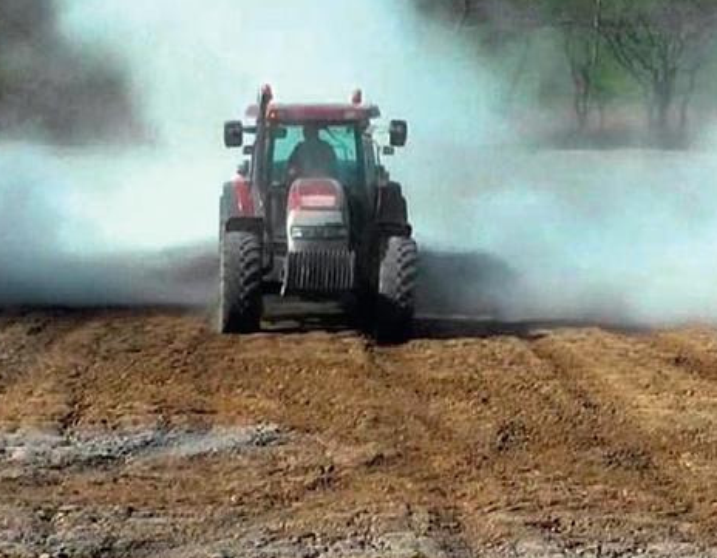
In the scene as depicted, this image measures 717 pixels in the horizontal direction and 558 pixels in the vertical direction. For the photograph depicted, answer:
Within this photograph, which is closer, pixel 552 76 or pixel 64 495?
pixel 64 495

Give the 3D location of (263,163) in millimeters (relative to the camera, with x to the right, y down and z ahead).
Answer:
(-897, -1095, 15934)

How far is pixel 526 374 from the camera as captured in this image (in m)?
13.1

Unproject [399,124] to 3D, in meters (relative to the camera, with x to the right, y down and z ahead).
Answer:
(0.40, -1.50, 16.41)

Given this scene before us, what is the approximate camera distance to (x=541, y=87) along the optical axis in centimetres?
5112

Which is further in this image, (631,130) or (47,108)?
(631,130)

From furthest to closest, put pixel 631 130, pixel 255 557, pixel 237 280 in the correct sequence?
pixel 631 130, pixel 237 280, pixel 255 557

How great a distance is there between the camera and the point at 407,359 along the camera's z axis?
1387cm

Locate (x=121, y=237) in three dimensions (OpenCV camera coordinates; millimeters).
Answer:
(-3154, -554, 22389)

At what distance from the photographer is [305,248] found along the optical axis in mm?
14553

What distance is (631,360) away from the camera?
45.7 feet

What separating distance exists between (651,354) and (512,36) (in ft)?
127

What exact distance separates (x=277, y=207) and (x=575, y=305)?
11.6 feet

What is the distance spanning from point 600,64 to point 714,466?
43.6 m

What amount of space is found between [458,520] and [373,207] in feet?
24.1

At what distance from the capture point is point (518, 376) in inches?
514

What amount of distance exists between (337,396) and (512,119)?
36.7 meters

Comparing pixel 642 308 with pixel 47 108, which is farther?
pixel 47 108

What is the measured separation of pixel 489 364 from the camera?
1367 cm

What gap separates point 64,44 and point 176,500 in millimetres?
30278

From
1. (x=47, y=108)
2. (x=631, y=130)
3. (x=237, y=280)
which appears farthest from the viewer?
(x=631, y=130)

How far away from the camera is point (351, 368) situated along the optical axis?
43.8ft

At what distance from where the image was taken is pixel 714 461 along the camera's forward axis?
1018 centimetres
